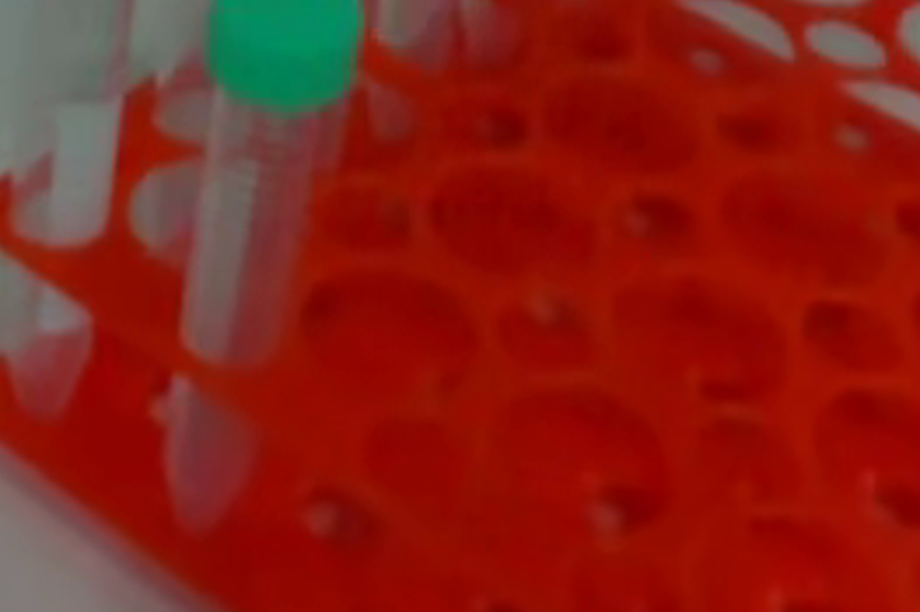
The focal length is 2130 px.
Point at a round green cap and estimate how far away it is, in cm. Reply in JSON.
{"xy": [285, 19], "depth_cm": 27.7}
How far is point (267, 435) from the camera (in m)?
0.311
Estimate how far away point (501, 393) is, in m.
0.322
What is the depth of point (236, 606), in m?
0.341
